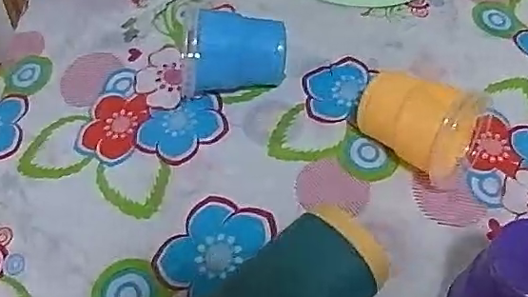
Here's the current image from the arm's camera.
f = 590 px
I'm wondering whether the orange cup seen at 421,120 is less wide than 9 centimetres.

yes

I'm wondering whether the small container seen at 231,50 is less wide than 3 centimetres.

no

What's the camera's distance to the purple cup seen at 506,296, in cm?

30.1

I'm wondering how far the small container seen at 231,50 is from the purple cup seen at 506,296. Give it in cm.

26.9

